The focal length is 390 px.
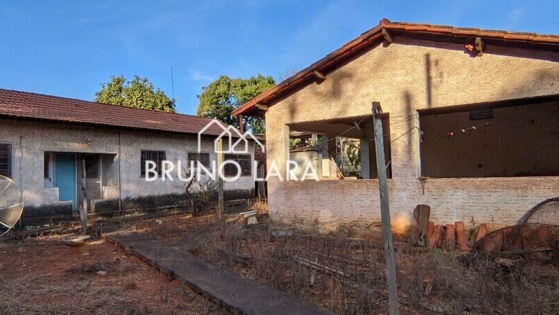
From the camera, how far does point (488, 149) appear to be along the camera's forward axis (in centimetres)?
1140

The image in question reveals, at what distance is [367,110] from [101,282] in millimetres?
5971

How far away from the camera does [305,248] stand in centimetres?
716

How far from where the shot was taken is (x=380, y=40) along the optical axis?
826cm

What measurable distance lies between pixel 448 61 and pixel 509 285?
4.32 metres

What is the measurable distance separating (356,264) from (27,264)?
5827mm

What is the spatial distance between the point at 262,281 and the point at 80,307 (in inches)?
93.9

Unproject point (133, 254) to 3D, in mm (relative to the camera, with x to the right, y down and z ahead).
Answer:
(-2856, 1889, 7326)

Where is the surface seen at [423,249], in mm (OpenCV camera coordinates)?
(2483, 1619, 7253)

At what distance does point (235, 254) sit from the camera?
6698mm

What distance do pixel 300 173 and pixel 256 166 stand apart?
27.6ft

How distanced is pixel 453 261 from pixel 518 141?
639 centimetres

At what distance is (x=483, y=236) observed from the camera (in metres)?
6.69

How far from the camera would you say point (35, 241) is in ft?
29.1

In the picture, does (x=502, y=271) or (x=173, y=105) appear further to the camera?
(x=173, y=105)

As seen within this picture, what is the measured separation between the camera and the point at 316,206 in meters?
8.86

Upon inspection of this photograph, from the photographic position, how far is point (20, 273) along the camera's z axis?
19.9ft

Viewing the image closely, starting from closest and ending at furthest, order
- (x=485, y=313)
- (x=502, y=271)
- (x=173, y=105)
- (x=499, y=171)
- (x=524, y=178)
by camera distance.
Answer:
1. (x=485, y=313)
2. (x=502, y=271)
3. (x=524, y=178)
4. (x=499, y=171)
5. (x=173, y=105)

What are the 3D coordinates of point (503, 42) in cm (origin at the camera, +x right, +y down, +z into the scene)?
(378, -197, 719)

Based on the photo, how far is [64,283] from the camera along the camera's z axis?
5512mm

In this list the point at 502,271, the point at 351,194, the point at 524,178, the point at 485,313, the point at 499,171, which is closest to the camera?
the point at 485,313

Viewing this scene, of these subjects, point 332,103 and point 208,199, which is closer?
point 332,103

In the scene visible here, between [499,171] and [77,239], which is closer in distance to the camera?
[77,239]
